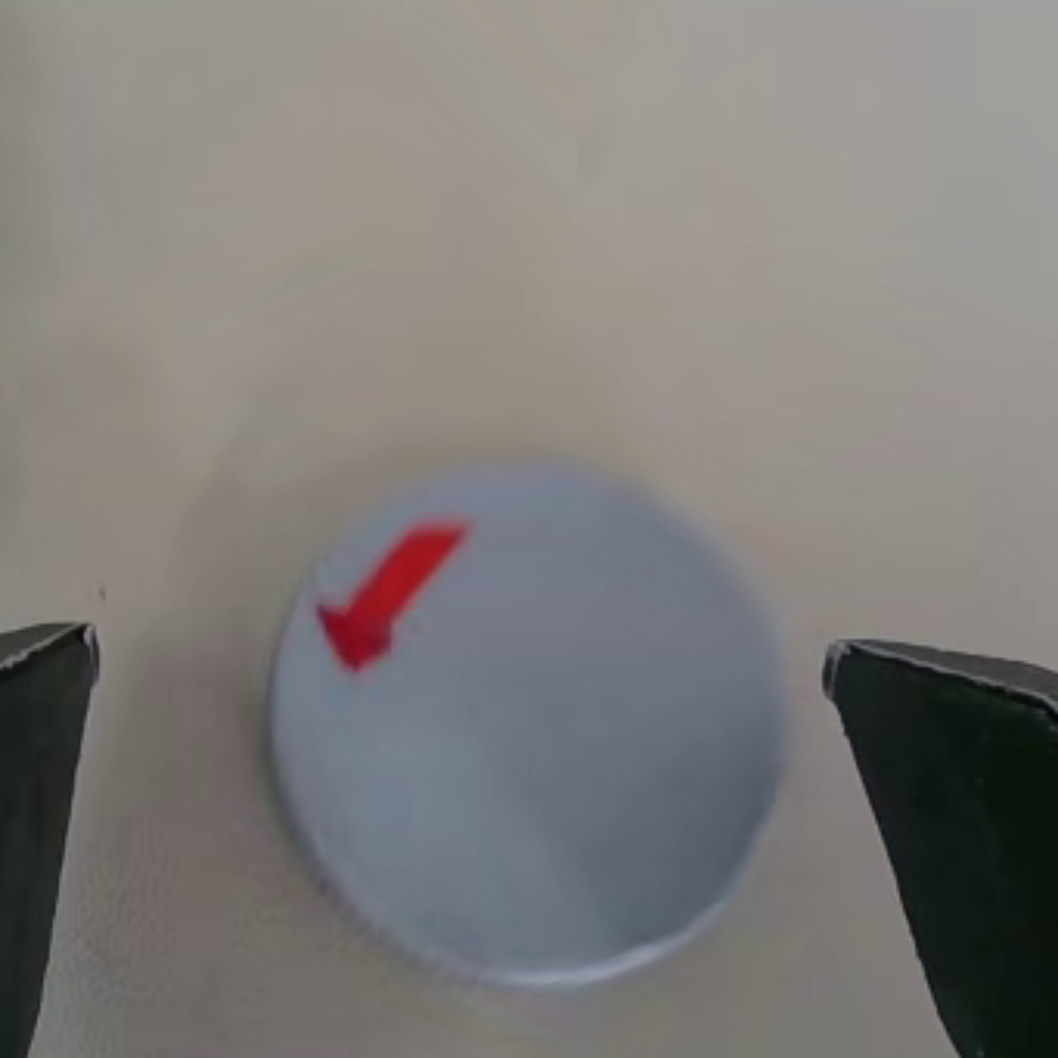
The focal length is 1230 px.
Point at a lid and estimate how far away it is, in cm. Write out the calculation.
Pixel: (532, 721)
Endpoints: (525, 466), (525, 985)
Span in pixels = 985 − 466 = 519 px
Actual span ≈ 5.0 cm
Distance = focal length × actual span ÷ span in pixels = 1230 × 5.0 ÷ 519 = 11.8 cm
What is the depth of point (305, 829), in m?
0.11
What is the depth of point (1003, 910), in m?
0.08
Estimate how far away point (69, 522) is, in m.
0.13
